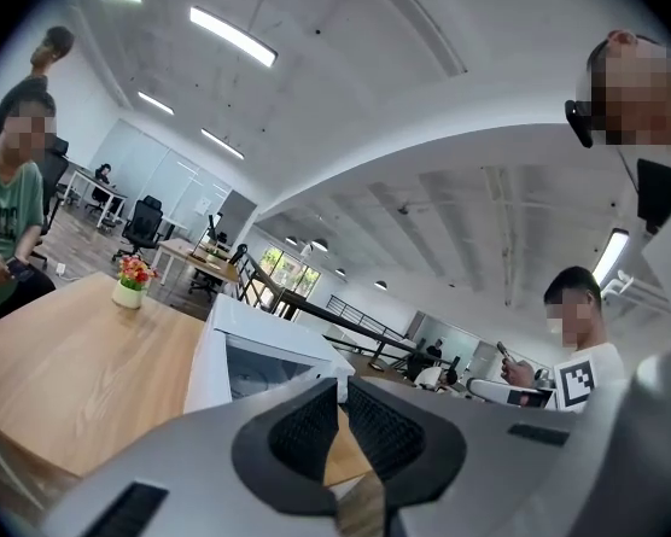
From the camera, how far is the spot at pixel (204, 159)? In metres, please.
3.670 metres
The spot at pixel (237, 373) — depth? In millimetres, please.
514 millimetres
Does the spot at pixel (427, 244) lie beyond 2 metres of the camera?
yes
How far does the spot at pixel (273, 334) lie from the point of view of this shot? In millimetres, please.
492 millimetres
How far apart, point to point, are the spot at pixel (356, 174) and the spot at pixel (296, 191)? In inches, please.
62.6 inches
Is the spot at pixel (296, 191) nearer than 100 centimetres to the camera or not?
no
